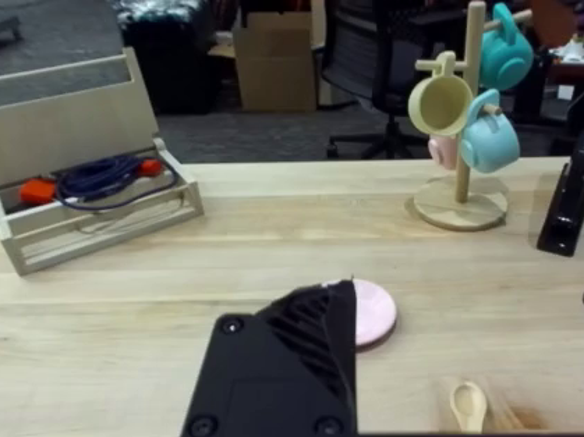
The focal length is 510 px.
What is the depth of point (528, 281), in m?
0.456
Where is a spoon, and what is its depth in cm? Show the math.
Location: (467, 395)
Endpoints: (452, 407), (487, 407)
Apparent span = 487 − 452 = 35 px
Actual span ≈ 2.4 cm
Depth = focal length × actual span ÷ apparent span = 510 × 2.4 ÷ 35 = 35.0 cm
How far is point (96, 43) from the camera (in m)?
4.155
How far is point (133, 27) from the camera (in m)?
2.779
